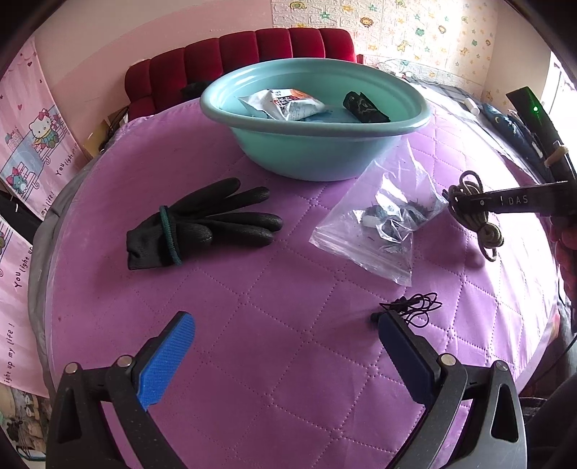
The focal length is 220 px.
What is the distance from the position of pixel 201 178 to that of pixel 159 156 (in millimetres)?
112

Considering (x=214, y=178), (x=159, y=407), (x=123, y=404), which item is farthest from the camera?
(x=214, y=178)

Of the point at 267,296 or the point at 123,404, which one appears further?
the point at 267,296

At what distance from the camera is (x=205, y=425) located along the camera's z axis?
4.99 inches

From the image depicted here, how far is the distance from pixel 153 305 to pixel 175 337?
0.377 ft

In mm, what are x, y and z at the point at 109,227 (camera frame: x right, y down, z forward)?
(-228, -29, 222)

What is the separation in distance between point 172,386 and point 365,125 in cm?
25.6

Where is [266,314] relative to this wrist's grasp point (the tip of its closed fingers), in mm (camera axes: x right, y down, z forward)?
(-14, 17, 43)

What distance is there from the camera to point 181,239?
17.8 centimetres

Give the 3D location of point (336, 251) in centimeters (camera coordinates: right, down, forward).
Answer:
(4.4, 0.1, 18.2)

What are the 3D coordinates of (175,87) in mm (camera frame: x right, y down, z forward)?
(-532, -793, 773)

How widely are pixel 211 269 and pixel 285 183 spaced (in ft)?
0.409

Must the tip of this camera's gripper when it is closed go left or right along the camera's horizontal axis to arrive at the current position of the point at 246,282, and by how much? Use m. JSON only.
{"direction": "left", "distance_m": 0.032}

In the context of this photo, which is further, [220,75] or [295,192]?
[220,75]

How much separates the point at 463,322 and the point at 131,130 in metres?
0.626

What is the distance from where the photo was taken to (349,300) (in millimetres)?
175

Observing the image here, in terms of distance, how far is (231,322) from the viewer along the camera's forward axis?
0.560 feet

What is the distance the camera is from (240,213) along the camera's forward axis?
0.195 m

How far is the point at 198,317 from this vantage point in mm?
173

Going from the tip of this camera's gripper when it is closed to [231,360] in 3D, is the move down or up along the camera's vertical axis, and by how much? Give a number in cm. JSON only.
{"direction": "down", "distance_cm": 5.2}

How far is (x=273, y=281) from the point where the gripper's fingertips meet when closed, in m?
0.058

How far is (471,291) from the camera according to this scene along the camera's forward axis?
0.162 meters

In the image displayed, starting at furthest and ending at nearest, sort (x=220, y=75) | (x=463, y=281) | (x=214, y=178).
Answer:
(x=220, y=75) → (x=214, y=178) → (x=463, y=281)

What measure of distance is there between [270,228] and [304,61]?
11.85 inches

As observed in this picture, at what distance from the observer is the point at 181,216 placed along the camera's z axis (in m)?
0.186

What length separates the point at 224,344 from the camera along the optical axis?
0.162 meters
